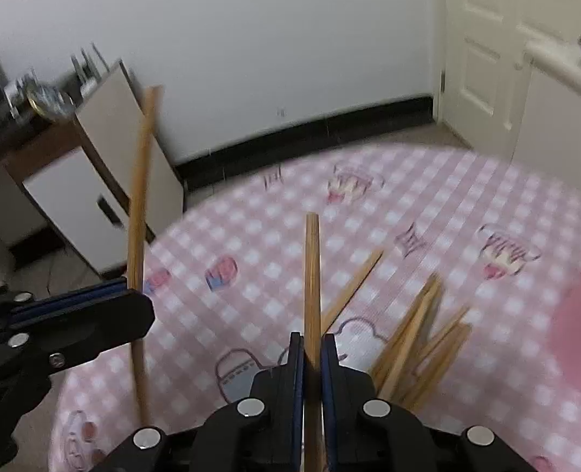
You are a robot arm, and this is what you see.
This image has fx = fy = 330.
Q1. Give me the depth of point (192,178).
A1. Around 65.6 inches

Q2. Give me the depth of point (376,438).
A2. Around 2.7 inches

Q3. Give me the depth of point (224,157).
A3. Around 64.2 inches

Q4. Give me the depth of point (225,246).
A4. Around 11.5 inches

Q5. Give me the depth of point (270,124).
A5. Around 61.5 inches

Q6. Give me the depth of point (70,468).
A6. Around 6.9 inches

